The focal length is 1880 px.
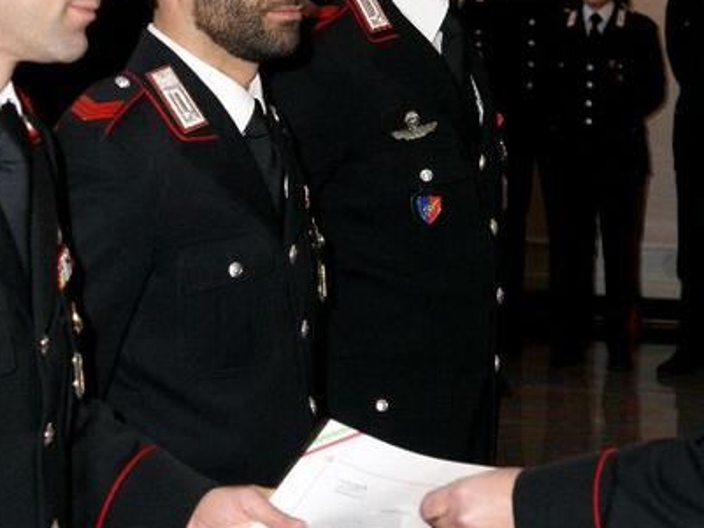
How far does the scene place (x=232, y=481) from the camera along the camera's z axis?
97.1 inches

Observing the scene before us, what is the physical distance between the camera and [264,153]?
8.65 ft

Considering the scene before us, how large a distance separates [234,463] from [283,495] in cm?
35

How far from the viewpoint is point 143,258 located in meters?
2.42

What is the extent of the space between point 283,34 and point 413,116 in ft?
1.79

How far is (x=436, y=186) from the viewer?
315 cm

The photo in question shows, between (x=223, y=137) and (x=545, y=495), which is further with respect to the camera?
(x=223, y=137)

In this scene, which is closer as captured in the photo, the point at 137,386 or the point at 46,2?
the point at 46,2

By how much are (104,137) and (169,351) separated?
0.29 m

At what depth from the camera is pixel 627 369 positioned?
7.86m

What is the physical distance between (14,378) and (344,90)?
1.38 metres

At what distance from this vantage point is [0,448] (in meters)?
1.85

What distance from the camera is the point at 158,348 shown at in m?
2.44

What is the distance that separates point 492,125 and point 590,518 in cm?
153

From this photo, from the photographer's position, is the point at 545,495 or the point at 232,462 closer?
the point at 545,495

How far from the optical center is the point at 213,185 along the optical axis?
2475 mm

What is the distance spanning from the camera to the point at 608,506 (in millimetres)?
1882

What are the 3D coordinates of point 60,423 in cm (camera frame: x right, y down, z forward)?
(-30, 16, 198)

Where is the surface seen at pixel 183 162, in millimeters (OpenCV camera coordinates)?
(-219, -133, 2468)

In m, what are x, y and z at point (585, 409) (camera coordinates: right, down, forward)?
(0.87, 0.54, 6.97)

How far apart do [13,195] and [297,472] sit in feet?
1.46
